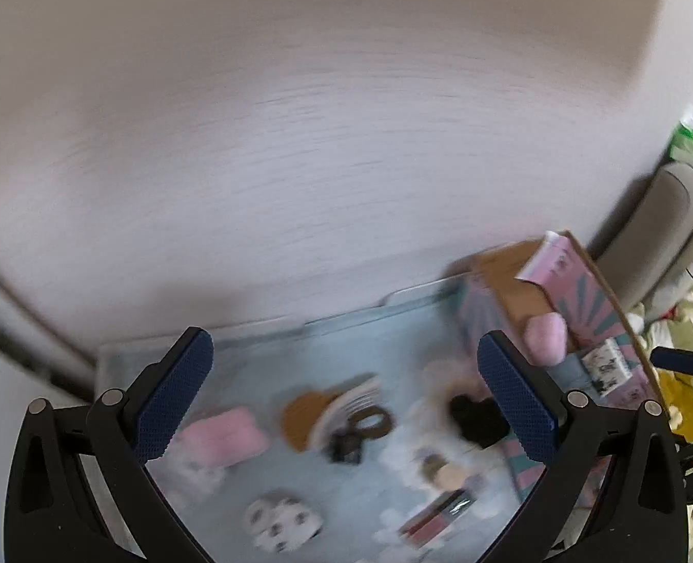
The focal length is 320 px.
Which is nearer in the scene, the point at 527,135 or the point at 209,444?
the point at 527,135

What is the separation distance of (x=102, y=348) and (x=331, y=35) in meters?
0.439

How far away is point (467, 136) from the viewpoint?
0.238 m

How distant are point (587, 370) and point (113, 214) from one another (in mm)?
527

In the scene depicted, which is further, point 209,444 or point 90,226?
point 209,444

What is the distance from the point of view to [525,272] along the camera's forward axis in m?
0.407

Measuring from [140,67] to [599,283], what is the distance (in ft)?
1.668

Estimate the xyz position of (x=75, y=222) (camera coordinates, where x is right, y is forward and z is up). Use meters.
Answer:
(-0.227, 0.189, 0.042)

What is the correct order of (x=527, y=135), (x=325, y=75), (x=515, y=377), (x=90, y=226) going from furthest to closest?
(x=527, y=135), (x=90, y=226), (x=325, y=75), (x=515, y=377)

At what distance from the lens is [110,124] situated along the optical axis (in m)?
0.144

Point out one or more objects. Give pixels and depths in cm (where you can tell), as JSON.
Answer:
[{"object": "spotted sock", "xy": [284, 525]}, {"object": "small red tube", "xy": [436, 518]}, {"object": "pink sock", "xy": [225, 441], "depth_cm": 30.1}]

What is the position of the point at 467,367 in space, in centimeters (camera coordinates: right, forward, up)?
(14.8, 36.3, -10.9)

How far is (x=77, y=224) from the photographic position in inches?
7.56

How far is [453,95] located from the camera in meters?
0.201

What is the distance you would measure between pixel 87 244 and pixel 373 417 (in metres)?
0.336

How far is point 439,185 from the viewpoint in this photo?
27.9 cm

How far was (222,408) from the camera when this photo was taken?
0.328m

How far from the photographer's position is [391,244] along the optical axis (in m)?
0.329
